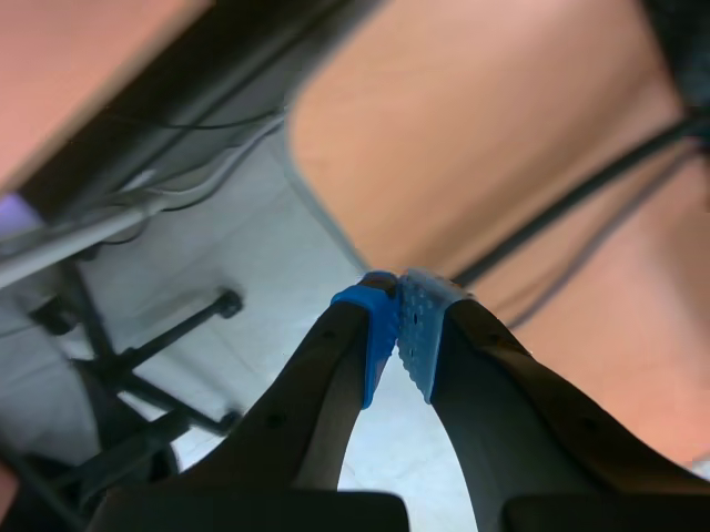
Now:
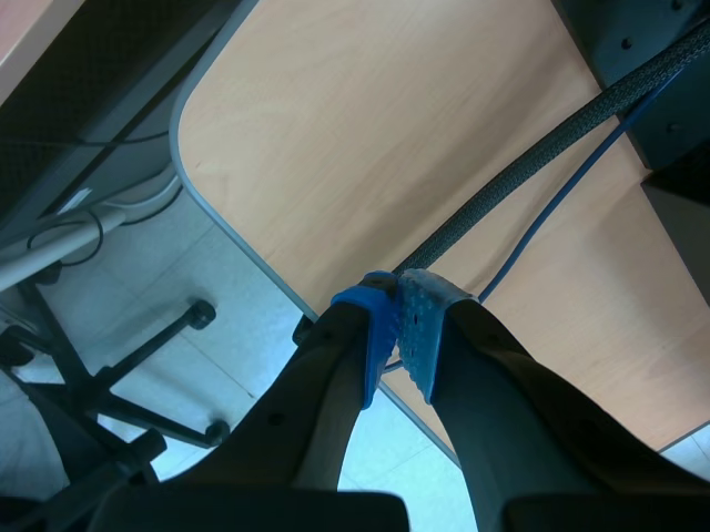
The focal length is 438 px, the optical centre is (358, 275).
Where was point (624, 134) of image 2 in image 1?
[701, 152]
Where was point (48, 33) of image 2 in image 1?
[179, 22]
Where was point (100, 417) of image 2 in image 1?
[124, 395]
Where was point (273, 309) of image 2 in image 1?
[300, 306]
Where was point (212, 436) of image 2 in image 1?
[226, 425]
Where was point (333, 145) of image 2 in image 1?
[428, 142]
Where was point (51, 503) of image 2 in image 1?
[82, 469]
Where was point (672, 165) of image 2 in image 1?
out of view
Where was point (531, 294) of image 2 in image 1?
[593, 297]
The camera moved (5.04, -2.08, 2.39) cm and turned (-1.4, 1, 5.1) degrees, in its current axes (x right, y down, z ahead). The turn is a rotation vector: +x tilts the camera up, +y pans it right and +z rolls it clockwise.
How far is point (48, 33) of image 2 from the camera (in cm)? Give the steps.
Same point in image 1: (179, 22)
Lens distortion: small
Without the rotation = (179, 22) rotated by (1.4, -1, -5.1) degrees = (145, 23)
Parallax in x = 145 - 48 = 97 px
Pixels from centre = 145 - 358 = -213 px
Depth = (focal length * move right - pixels from centre * move ahead) / parallax = (438 * 5.04 - (-213) * 2.39) / 97 = (2207.52 - (-509.07)) / 97 = 2716.59 / 97 = 28.0 cm
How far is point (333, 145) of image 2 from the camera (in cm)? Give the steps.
Same point in image 1: (428, 142)
Lens distortion: small
Without the rotation = (428, 142) rotated by (1.4, -1, -5.1) degrees = (408, 125)
Parallax in x = 408 - 333 = 75 px
Pixels from centre = 408 - 358 = 50 px
Depth = (focal length * move right - pixels from centre * move ahead) / parallax = (438 * 5.04 - 50 * 2.39) / 75 = (2207.52 - 119.5) / 75 = 2088.02 / 75 = 27.8 cm
